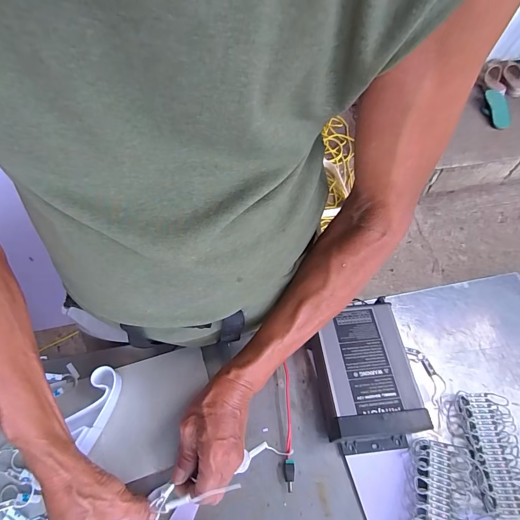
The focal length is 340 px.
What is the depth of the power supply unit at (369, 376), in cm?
43.9
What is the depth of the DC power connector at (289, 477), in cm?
40.4
